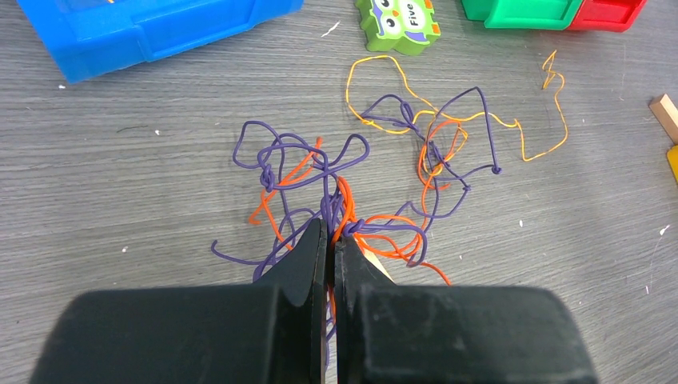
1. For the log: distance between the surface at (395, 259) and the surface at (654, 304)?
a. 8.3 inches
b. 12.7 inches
b.
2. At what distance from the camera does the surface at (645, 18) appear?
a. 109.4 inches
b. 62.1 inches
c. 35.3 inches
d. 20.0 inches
d.
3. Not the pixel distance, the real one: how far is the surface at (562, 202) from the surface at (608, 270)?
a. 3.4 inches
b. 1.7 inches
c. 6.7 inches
a.
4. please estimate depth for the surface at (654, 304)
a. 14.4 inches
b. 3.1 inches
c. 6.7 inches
a.
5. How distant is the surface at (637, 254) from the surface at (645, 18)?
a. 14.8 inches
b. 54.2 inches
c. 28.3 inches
a.
